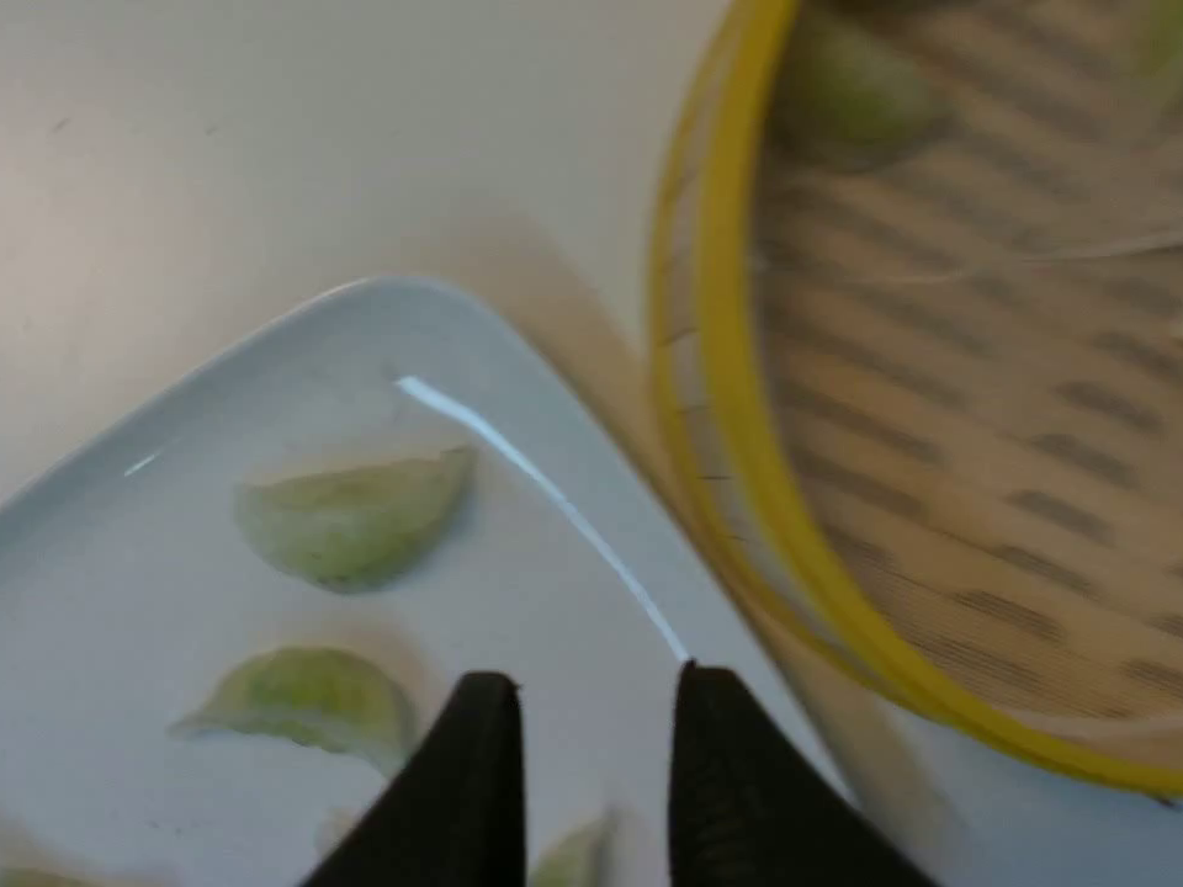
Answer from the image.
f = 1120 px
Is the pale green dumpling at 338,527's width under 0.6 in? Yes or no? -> No.
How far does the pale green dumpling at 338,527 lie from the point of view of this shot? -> The camera is 29.2 cm from the pale green dumpling at 338,527.
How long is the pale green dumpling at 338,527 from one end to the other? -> It's about 5.3 cm long.
